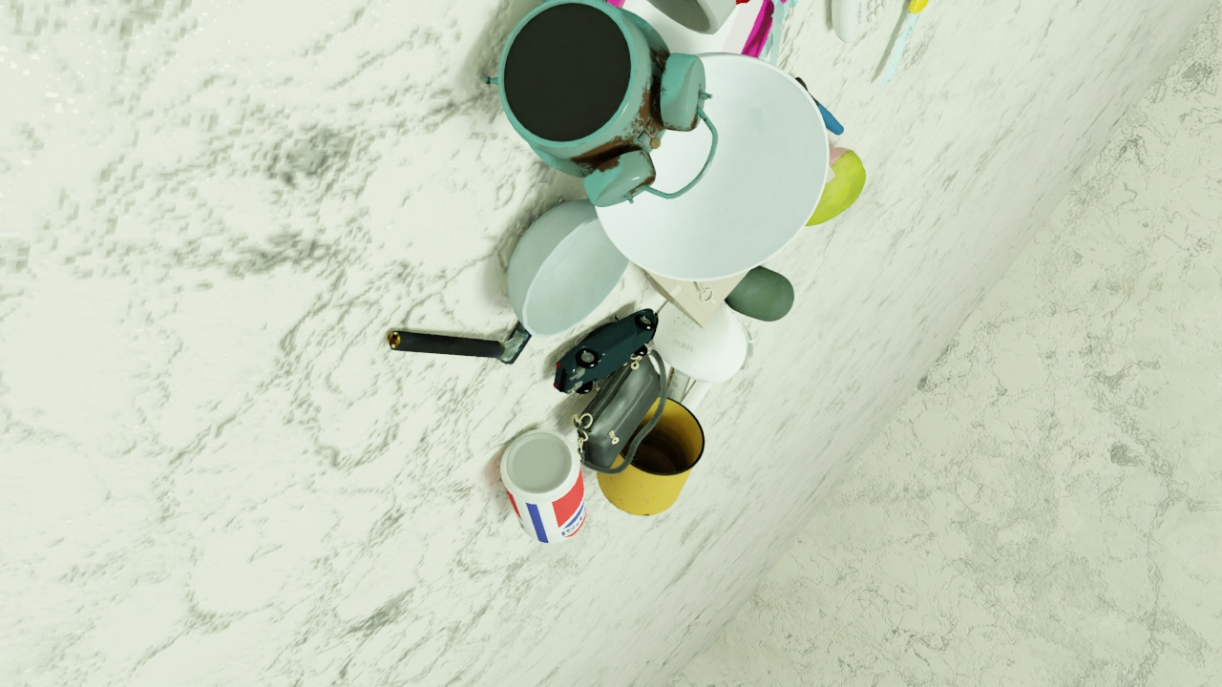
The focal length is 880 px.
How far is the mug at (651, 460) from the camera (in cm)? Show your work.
Opposite edges: (697, 419), (613, 506)
Actual size: about 12.9 cm
Apparent size = sqrt((697 - 613)^2 + (506 - 419)^2) = 121 px
Distance = focal length * actual size / apparent size = 880 * 12.9 / 121 = 93.8 cm
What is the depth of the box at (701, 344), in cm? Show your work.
Opposite edges: (653, 343), (750, 343)
Actual size: about 9.7 cm
Apparent size = 750 - 653 = 97 px
Distance = focal length * actual size / apparent size = 880 * 9.7 / 97 = 88.0 cm
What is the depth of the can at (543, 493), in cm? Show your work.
Opposite edges: (541, 429), (541, 542)
Actual size: about 10.6 cm
Apparent size = 542 - 429 = 113 px
Distance = focal length * actual size / apparent size = 880 * 10.6 / 113 = 82.5 cm
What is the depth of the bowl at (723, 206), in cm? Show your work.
Opposite edges: (792, 77), (657, 276)
Actual size: about 15.2 cm
Apparent size = sqrt((792 - 657)^2 + (276 - 77)^2) = 240 px
Distance = focal length * actual size / apparent size = 880 * 15.2 / 240 = 55.7 cm
